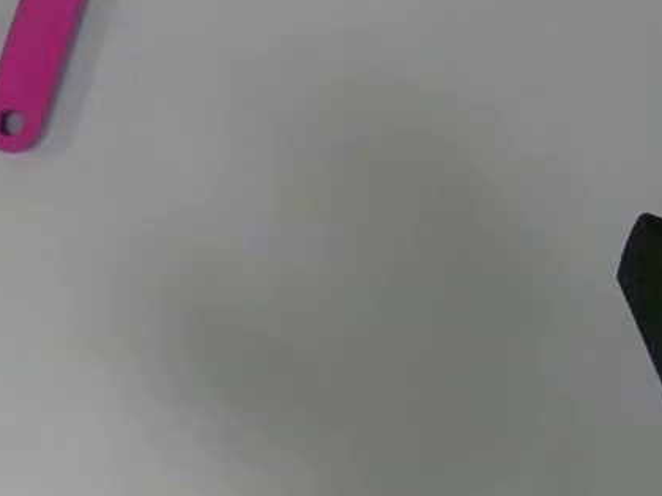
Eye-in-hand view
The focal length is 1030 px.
[INFO] the surface at x=558, y=211 distance from viewpoint: 14.1 inches
[INFO] camera-to-surface at x=79, y=482 distance: 12.4 inches
[INFO] distance the surface at x=293, y=468 to the surface at x=587, y=210: 5.1 inches
[INFO] sensor-to-surface at x=587, y=210 distance: 14.2 inches
[INFO] sensor-to-surface at x=293, y=468 distance: 12.8 inches
